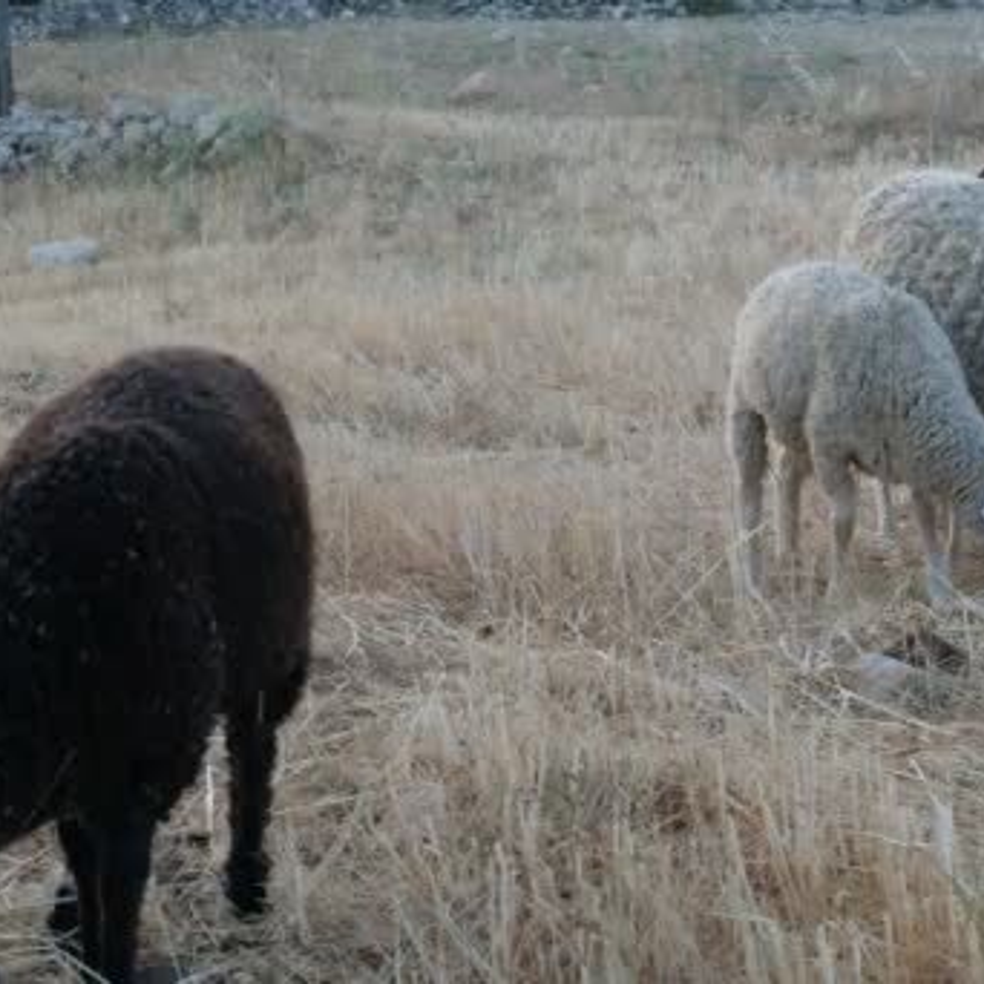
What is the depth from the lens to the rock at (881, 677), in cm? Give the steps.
Opposite edges: (849, 666), (917, 690)
Actual span across the line of sight ≈ 22.2 cm
Span in the image = sqrt((917 - 849)^2 + (690 - 666)^2) = 72 px
Focal length ≈ 1760 px
Depth = focal length * actual span / span in the image = 1760 * 22.2 / 72 = 542.7 cm
